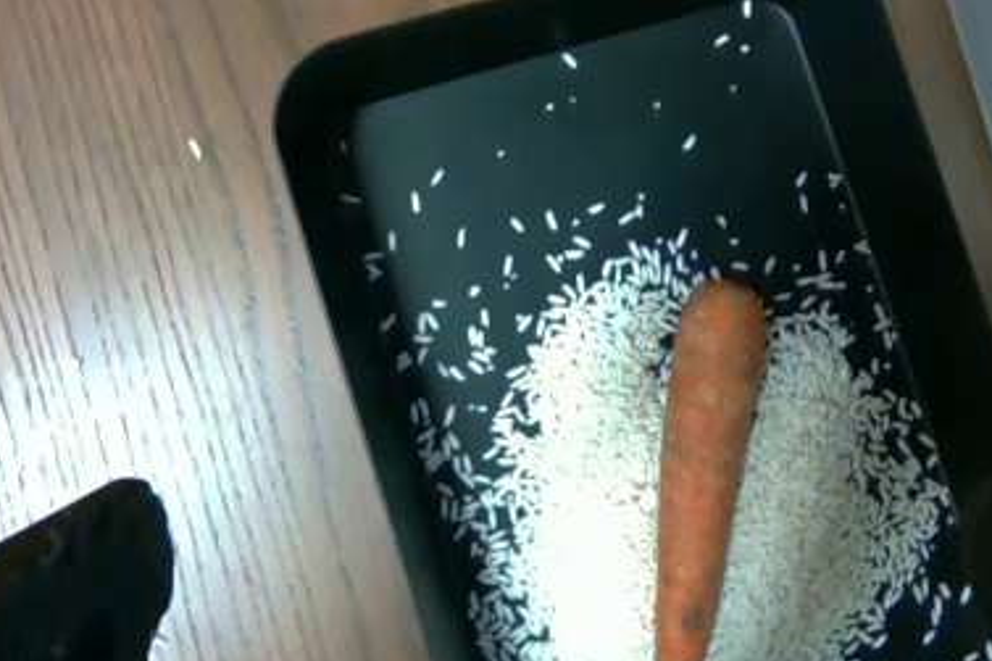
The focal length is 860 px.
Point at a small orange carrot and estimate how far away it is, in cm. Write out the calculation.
Location: (701, 443)
Endpoints: (658, 482), (737, 492)
Size in the image = sqrt((737 - 658)^2 + (492 - 482)^2) = 80 px
Physical size: about 2.4 cm
Distance = focal length * physical size / size in the image = 860 * 2.4 / 80 = 25.8 cm
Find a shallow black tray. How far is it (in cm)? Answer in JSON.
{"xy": [477, 180], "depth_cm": 28.0}
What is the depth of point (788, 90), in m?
0.296
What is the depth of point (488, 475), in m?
0.271
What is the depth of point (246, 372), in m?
0.267
